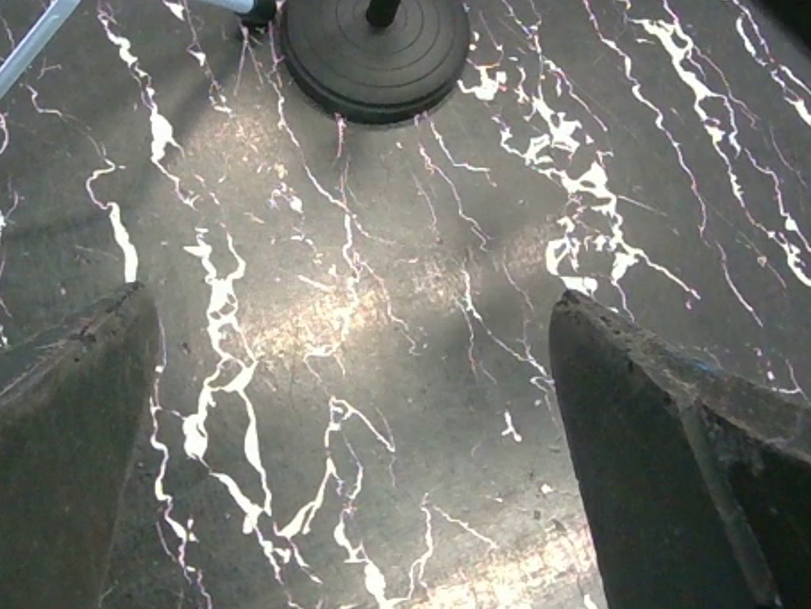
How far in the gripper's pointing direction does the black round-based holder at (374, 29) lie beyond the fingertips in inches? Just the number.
11.1
